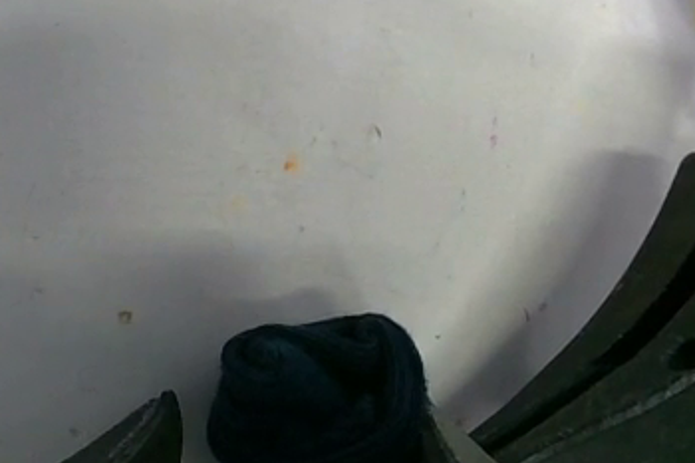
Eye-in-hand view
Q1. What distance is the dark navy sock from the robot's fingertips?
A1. ~6 millimetres

